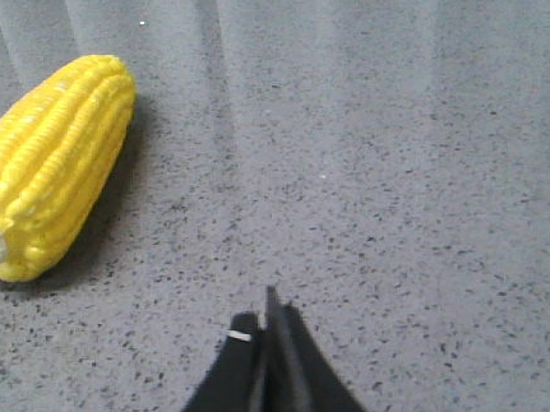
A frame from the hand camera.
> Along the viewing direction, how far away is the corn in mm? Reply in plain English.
227 millimetres from the camera.
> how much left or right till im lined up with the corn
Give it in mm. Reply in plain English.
I'd say 83 millimetres to the left.
